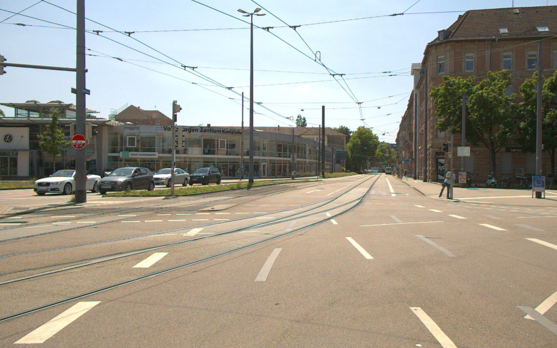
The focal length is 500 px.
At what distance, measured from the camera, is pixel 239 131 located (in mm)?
76151

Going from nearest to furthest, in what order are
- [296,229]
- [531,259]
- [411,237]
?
[531,259]
[411,237]
[296,229]

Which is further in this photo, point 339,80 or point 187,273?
point 339,80

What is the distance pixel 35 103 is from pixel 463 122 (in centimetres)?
6192

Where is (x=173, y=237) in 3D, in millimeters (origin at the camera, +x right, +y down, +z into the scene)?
(-2327, 1343, 11074)

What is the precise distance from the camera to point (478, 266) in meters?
7.66

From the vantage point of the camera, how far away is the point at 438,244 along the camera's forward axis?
9811 millimetres

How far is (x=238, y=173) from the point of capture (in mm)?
77299

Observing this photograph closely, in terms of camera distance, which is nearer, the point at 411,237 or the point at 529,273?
the point at 529,273

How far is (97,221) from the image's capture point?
46.6 ft

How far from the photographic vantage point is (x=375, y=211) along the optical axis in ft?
61.0

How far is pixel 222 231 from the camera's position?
12.3 m

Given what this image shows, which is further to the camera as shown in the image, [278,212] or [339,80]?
[339,80]

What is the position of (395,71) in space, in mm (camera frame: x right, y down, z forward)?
(5269, -4386, 22216)

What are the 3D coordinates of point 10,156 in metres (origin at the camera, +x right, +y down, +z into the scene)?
(-35.17, -2.15, 65.58)

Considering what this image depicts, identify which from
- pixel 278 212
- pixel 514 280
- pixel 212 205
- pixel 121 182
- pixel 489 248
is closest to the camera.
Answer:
pixel 514 280

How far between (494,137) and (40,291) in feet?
157

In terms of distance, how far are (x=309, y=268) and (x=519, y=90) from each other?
149 feet

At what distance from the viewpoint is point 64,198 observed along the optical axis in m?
24.0

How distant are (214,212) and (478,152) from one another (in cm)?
4538

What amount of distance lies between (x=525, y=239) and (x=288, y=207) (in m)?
10.8

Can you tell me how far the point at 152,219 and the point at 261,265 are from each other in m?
8.26

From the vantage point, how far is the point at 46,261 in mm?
8024
